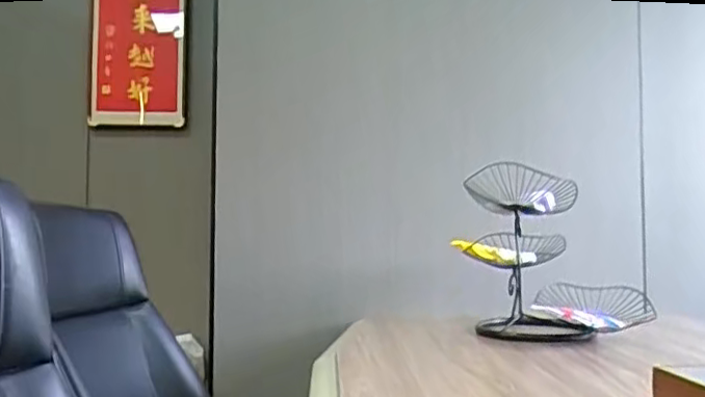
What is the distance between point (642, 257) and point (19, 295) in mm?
1735

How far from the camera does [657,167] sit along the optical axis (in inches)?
75.19

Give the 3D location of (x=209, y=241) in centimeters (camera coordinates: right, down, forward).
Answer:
(-55.3, 16.7, 251.7)

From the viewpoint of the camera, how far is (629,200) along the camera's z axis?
75.67 inches

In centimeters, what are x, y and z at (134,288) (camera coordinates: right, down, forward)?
(-51.9, 21.4, 155.1)

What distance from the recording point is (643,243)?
1.94 meters

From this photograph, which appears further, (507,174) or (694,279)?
(694,279)

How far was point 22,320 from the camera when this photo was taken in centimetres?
79.3

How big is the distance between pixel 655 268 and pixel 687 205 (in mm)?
212

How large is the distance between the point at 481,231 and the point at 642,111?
690 millimetres

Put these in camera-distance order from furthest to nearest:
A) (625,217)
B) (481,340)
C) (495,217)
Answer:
(625,217) → (495,217) → (481,340)

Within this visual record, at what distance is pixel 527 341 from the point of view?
4.387ft

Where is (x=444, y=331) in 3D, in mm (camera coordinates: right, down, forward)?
(199, 287, 1409)

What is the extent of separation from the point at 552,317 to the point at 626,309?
0.29 metres

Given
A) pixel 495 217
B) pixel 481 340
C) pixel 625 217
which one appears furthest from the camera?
pixel 625 217

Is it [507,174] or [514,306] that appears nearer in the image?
[507,174]

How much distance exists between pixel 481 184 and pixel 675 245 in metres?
0.86

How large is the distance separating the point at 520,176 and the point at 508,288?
1.011 feet

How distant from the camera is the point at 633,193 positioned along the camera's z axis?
1924 millimetres

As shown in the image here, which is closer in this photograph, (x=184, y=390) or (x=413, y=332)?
(x=413, y=332)

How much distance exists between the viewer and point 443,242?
1.66 meters

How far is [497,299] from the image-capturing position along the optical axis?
161.2cm

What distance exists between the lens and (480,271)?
1.61 meters
